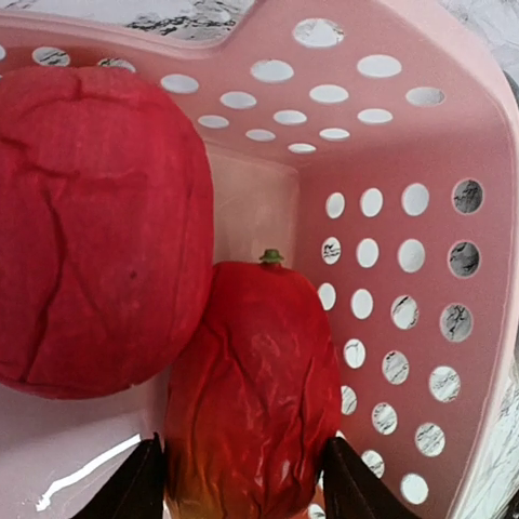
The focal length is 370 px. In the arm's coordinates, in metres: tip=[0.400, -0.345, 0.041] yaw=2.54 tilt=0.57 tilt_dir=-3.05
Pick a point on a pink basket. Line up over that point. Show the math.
Pink basket: at (399, 215)
Where the gripper would land: (242, 456)
Error right in the image ≈ 0.040 m
Error up in the image ≈ 0.066 m
Image right, in the arm's axes = (cos(yaw), sin(yaw)) = (cos(2.54), sin(2.54)) = (-0.824, 0.566)
Image up, in the arm's axes = (-sin(yaw), cos(yaw)) = (-0.566, -0.824)
Move = error right × image right + error up × image up = 0.040 × (-0.824, 0.566) + 0.066 × (-0.566, -0.824) = (-0.070, -0.032) m
Target = tip + move = (0.400, -0.345) + (-0.070, -0.032) = (0.330, -0.377) m
Distance to move = √((-0.070)² + (-0.032)²) = 0.077 m
Lined up before moving (within 0.02 m)? 0.077 ≥ 0.02, so no
